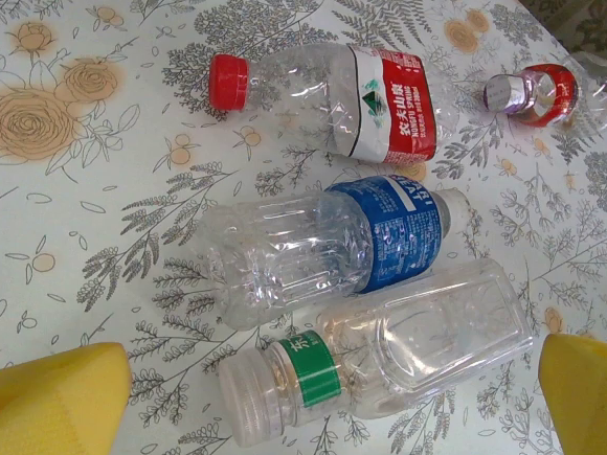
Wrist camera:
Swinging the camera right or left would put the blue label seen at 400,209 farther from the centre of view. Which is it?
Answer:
Left.
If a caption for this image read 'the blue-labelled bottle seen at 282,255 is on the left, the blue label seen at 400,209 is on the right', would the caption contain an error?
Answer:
No.
